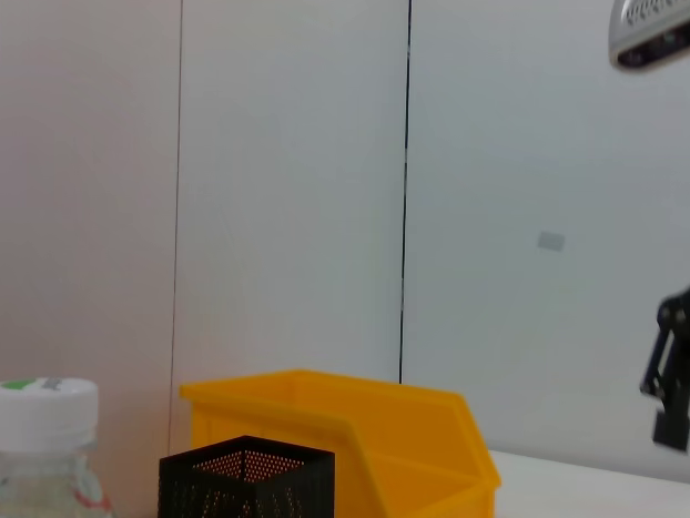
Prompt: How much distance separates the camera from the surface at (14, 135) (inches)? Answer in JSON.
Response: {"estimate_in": 18.9}

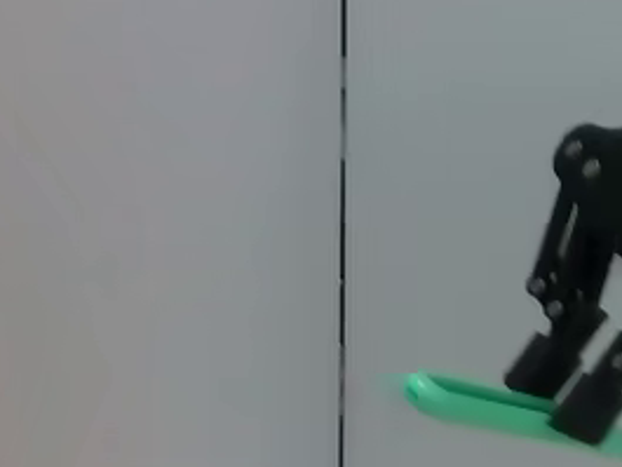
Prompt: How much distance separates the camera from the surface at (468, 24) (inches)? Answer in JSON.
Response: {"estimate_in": 34.6}

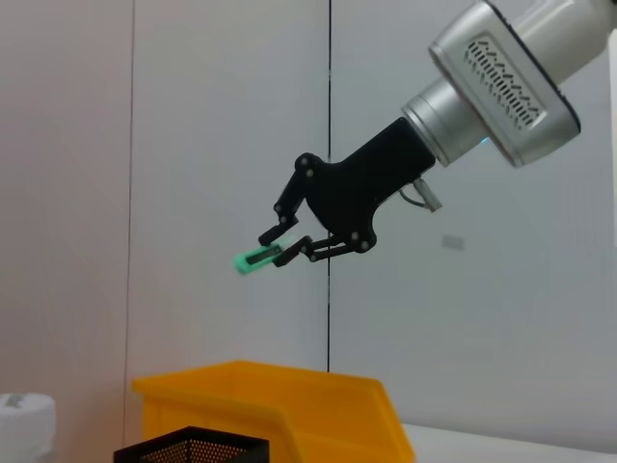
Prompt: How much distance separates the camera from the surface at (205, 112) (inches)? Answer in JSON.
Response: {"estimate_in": 27.7}

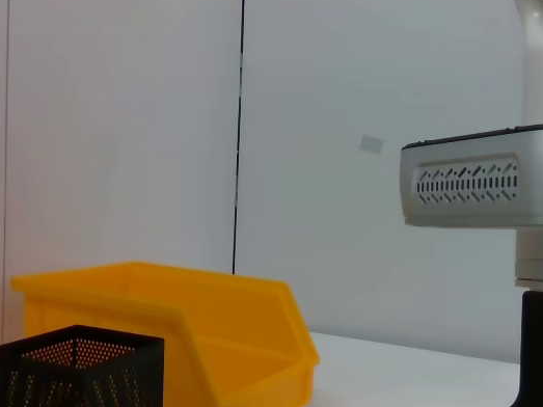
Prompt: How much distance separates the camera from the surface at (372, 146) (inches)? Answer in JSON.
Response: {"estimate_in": 32.8}

